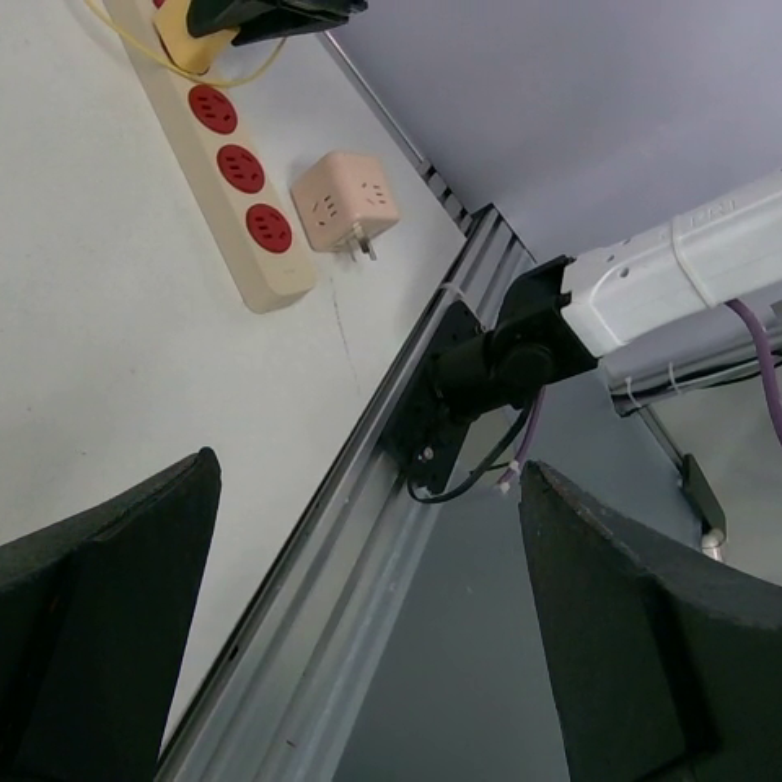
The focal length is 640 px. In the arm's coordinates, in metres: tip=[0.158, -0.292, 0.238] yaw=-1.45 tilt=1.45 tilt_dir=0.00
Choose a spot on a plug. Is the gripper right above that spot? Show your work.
Plug: at (347, 207)
Going straight down, the gripper lands at: (39, 605)
Offset right in the picture: about 0.117 m
Offset up in the picture: about 0.295 m
Picture right, in the arm's axes = (cos(yaw), sin(yaw)) = (cos(-1.45), sin(-1.45)) = (0.121, -0.993)
Picture up, in the arm's axes = (-sin(yaw), cos(yaw)) = (0.993, 0.121)
Move = offset right * picture right + offset up * picture up = 0.117 * (0.121, -0.993) + 0.295 * (0.993, 0.121) = (0.307, -0.080) m
Target = tip + move = (0.158, -0.292) + (0.307, -0.080) = (0.465, -0.372) m
Distance to move = sqrt(0.307^2 + (-0.080)^2) = 0.317 m
Lined up (within 0.02 m)? 0.317 >= 0.02, so no
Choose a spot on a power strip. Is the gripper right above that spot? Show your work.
Power strip: at (259, 243)
Going straight down, the gripper lands at: (39, 605)
Offset right in the picture: about 0.062 m
Offset up in the picture: about 0.238 m
Picture right, in the arm's axes = (cos(yaw), sin(yaw)) = (cos(-1.45), sin(-1.45)) = (0.121, -0.993)
Picture up, in the arm's axes = (-sin(yaw), cos(yaw)) = (0.993, 0.121)
Move = offset right * picture right + offset up * picture up = 0.062 * (0.121, -0.993) + 0.238 * (0.993, 0.121) = (0.244, -0.033) m
Target = tip + move = (0.158, -0.292) + (0.244, -0.033) = (0.402, -0.325) m
Distance to move = sqrt(0.244^2 + (-0.033)^2) = 0.246 m
Lined up (within 0.02 m)? 0.246 >= 0.02, so no
